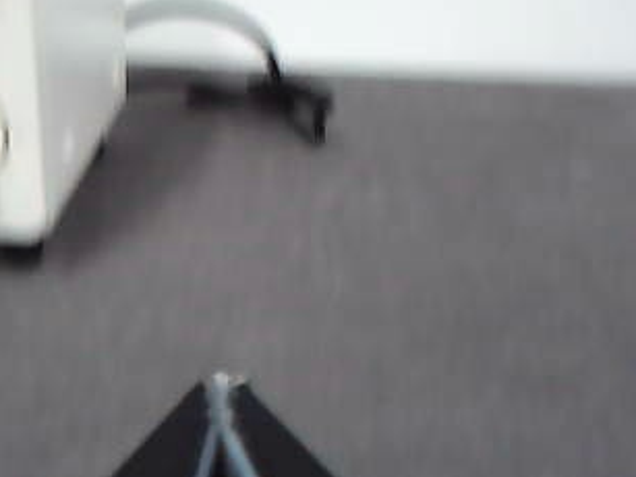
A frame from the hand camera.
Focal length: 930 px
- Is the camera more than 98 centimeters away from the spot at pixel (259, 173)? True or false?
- false
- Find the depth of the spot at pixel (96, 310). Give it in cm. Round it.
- 43 centimeters
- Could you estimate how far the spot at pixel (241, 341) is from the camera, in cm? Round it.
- 42 centimeters
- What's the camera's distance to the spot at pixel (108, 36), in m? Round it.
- 0.53 meters
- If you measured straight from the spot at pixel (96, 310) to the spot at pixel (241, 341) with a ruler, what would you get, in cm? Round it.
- 7 centimeters
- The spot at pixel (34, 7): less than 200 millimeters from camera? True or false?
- false
